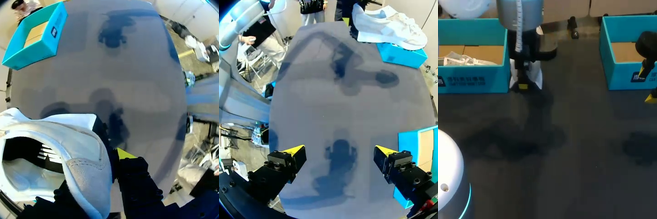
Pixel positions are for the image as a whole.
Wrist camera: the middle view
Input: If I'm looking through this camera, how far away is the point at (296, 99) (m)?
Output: It's roughly 0.454 meters from the lens.
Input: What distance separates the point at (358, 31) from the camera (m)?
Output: The point at (358, 31) sits about 0.194 meters away.
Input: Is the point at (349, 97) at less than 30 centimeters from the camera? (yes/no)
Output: No
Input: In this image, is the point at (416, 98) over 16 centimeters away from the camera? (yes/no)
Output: Yes
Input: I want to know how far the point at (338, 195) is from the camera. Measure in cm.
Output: Roughly 31.3 centimeters from the viewpoint.
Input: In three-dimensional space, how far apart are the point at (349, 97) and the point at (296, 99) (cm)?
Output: Roughly 25.3 centimeters in a straight line.
